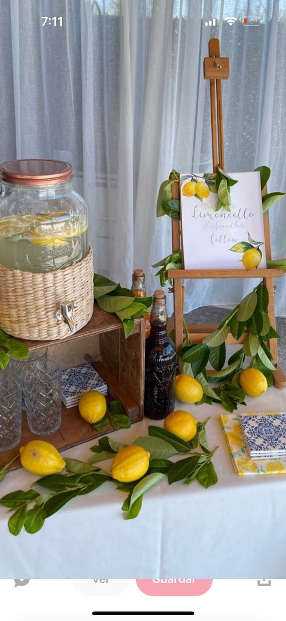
**how long the dark brown glass bottle located at (159, 364) in real life**
roughly 0.28 m

**As seen in the photo, which lies farther from the camera: the white sign on easel located at (222, 224) or the whole lemon located at (41, 457)?**
the white sign on easel

**Would you mind estimating how wide the whole lemon located at (41, 457) is?**
roughly 0.07 m

**Does the white sign on easel located at (222, 224) have a width larger than 0.083 m?**
yep

**How about the dark brown glass bottle located at (159, 364), does it exceed 0.1 m across?**
nope

